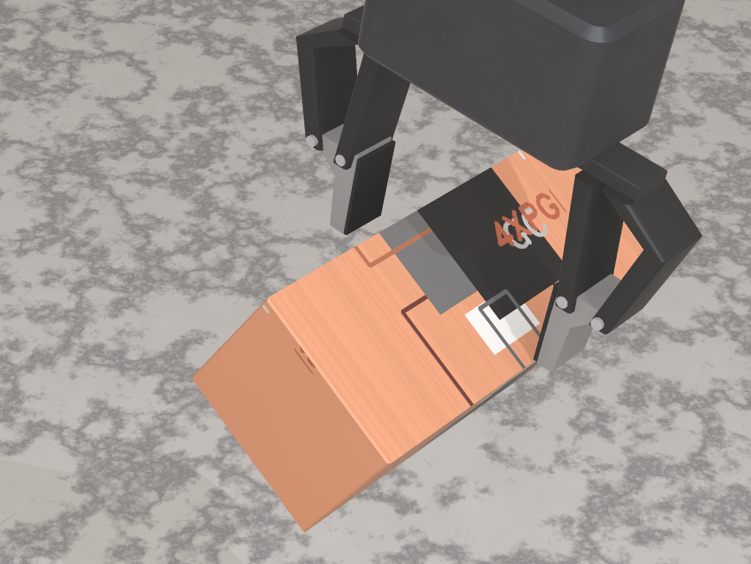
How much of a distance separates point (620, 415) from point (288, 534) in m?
0.369

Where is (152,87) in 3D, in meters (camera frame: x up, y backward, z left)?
(0.239, -2.328, 0.275)

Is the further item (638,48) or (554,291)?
(554,291)

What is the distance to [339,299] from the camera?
65.4cm

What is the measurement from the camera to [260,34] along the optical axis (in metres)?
2.444

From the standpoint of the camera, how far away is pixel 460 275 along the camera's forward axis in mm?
687

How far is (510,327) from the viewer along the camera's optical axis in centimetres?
68.7

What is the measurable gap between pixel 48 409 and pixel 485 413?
1.397ft

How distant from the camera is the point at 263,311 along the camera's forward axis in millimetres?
643

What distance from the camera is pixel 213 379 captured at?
2.222 feet

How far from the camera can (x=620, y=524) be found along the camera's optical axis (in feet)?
5.727

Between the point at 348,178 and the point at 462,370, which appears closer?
the point at 462,370

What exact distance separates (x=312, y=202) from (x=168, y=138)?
0.697ft

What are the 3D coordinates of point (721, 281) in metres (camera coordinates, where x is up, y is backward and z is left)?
(0.000, -2.058, -0.376)

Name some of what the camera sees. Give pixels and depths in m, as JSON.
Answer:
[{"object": "box", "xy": [397, 336], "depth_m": 0.659}]

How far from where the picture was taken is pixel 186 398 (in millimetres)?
1860

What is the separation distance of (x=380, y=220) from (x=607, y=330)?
4.836 ft

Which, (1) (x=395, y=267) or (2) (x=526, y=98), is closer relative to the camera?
(2) (x=526, y=98)
